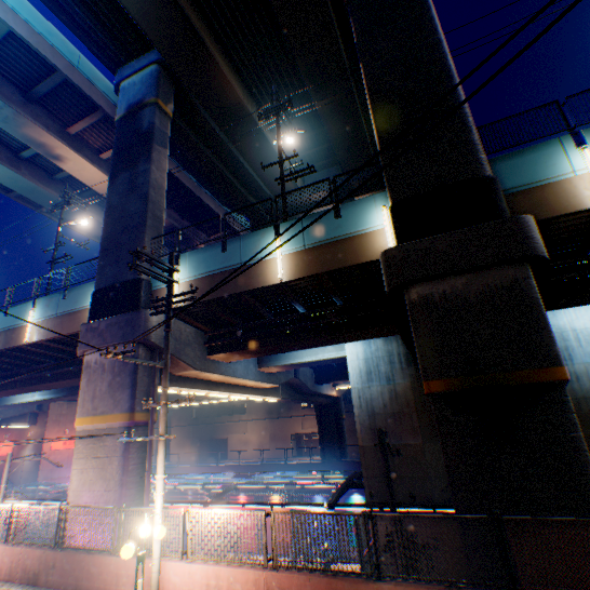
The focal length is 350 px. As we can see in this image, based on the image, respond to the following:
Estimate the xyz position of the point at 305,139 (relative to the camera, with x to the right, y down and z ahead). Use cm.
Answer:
(78, -1263, 2825)

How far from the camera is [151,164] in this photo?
17689 millimetres

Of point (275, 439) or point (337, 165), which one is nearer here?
point (337, 165)

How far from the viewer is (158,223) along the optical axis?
17186 millimetres

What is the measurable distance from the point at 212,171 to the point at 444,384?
23.6 metres

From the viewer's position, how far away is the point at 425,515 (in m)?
7.33

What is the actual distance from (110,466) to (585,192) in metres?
18.1

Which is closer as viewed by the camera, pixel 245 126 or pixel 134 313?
pixel 134 313

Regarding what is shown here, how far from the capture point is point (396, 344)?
1951 cm

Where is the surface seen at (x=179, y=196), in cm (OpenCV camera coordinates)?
(-1069, -915, 3159)

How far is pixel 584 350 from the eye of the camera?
16.3 m

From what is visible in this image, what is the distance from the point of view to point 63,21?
1849 cm

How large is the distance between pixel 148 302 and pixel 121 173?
7.94 metres

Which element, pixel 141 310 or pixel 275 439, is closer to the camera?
pixel 141 310

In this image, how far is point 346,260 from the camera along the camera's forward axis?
12.4m

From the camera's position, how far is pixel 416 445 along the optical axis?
17.6 m

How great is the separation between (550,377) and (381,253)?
5448mm

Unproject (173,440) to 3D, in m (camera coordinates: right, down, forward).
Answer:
(-21.72, 25.86, 60.59)

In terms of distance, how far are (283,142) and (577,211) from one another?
22.4 m

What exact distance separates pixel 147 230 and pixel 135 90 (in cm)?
1007

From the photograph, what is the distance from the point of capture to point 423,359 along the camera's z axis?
987cm

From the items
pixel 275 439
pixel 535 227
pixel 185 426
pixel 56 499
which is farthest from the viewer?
pixel 185 426

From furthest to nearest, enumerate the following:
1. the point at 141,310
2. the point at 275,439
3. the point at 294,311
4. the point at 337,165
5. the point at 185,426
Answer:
the point at 185,426 > the point at 275,439 > the point at 337,165 > the point at 294,311 > the point at 141,310
